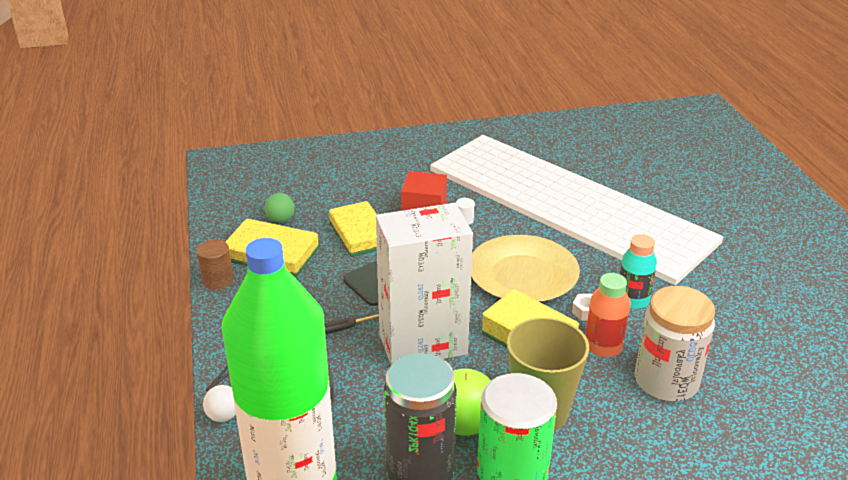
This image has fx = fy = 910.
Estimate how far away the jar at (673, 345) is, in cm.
102.9
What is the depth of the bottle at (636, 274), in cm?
120.5
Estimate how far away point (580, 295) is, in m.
1.167
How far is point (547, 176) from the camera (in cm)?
140.7
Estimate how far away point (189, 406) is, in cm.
216.5
